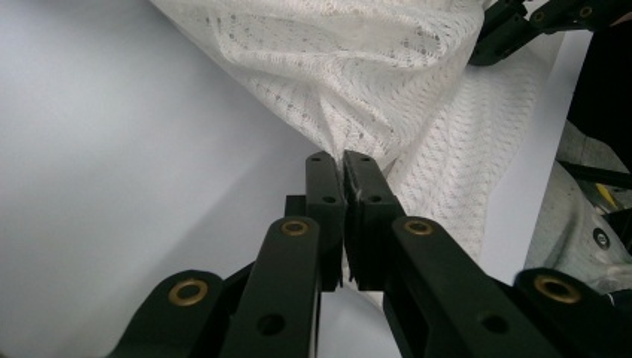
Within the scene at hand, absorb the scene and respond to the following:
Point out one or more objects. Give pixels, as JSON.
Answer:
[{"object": "bunched mesh", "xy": [356, 90]}]

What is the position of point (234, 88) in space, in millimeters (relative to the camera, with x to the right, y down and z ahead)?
(-41, -46, 163)

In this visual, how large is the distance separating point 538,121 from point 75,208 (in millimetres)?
286

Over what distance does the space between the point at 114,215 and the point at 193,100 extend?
0.204ft

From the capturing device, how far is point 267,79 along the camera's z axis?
0.14 m

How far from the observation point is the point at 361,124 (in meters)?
0.13

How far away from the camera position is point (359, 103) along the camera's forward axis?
12.6cm

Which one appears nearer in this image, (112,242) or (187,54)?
(112,242)

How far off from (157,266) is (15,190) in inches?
2.26

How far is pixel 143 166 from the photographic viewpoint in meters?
0.14

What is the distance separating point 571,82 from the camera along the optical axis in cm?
27.2

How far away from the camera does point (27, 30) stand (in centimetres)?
13.9

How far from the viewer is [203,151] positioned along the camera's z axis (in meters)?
0.15

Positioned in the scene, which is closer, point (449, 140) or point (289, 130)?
point (289, 130)

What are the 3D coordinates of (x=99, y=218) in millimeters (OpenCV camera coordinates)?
(-83, 15, 123)

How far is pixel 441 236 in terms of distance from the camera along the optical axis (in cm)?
7.0
